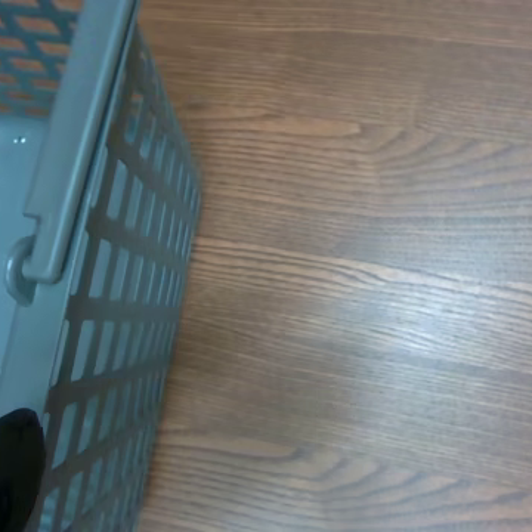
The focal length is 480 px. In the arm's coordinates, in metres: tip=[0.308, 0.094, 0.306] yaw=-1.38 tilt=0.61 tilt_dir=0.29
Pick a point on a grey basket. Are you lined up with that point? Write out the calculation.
Grey basket: pixel (8, 197)
Spot straight below the gripper: (313, 364)
Offset right in the picture ≈ -0.282 m
Offset up in the picture ≈ 0.148 m
Picture right, in the arm's axes = (cos(yaw), sin(yaw)) = (cos(-1.38), sin(-1.38)) = (0.190, -0.982)
Picture up, in the arm's axes = (-sin(yaw), cos(yaw)) = (0.982, 0.190)
Move = offset right · picture right + offset up · picture up = -0.282 · (0.190, -0.982) + 0.148 · (0.982, 0.190) = (0.092, 0.305) m
Target = tip + move = (0.308, 0.094) + (0.092, 0.305) = (0.400, 0.399) m
Distance to move = √(0.092² + 0.305²) = 0.319 m
Lined up (within 0.02 m)? 0.319 ≥ 0.02, so no
